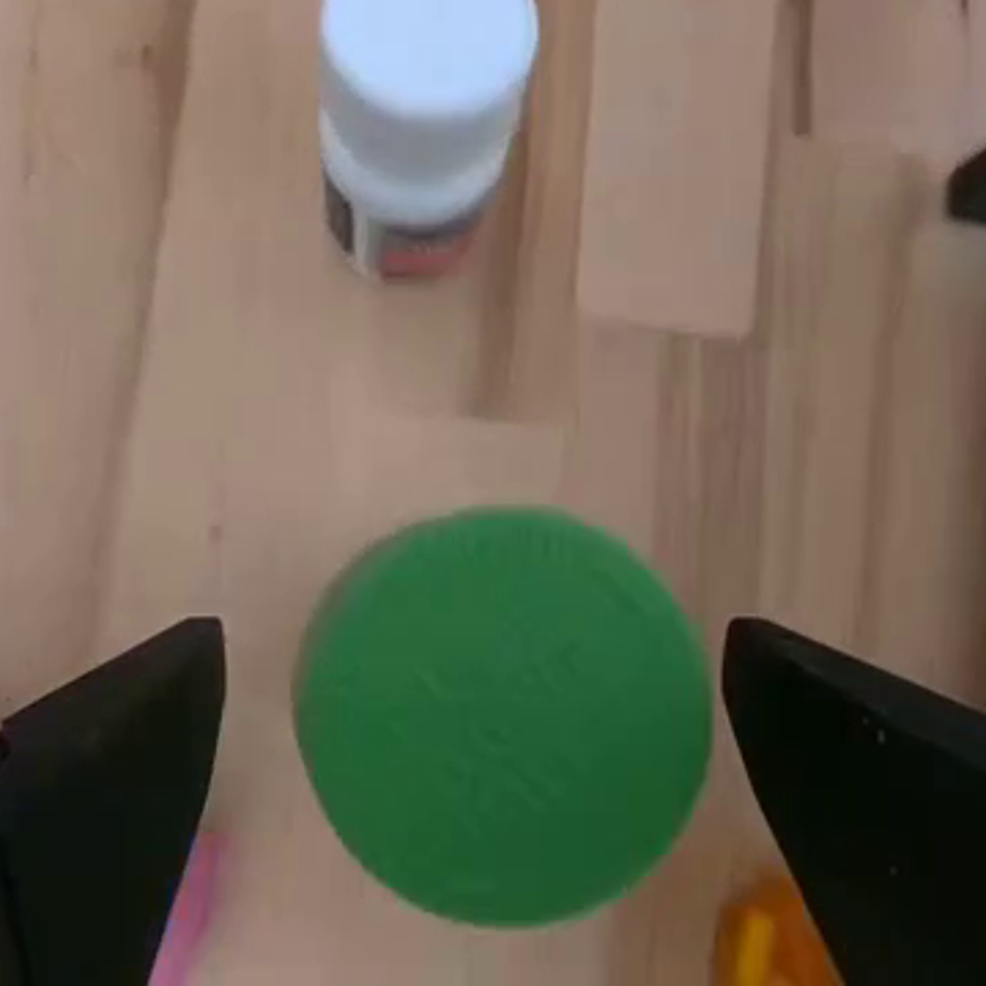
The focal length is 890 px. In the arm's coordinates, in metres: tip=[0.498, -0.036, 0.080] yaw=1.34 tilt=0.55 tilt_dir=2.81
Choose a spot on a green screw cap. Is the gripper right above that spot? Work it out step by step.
Green screw cap: pixel (502, 710)
Spot straight below the gripper: (488, 649)
Gap right in the picture ~ -0.001 m
Gap up in the picture ~ -0.006 m
Picture right, in the arm's axes = (cos(yaw), sin(yaw)) = (cos(1.34), sin(1.34)) = (0.229, 0.973)
Picture up, in the arm's axes = (-sin(yaw), cos(yaw)) = (-0.973, 0.229)
Move = gap right * picture right + gap up * picture up = -0.001 * (0.229, 0.973) + (-0.006) * (-0.973, 0.229) = (0.006, -0.002) m
New position = tip + move = (0.498, -0.036) + (0.006, -0.002) = (0.504, -0.038) m
Distance to move = sqrt(0.006**2 + (-0.002)**2) = 0.006 m
Lined up (within 0.02 m)? 0.006 < 0.02, so yes
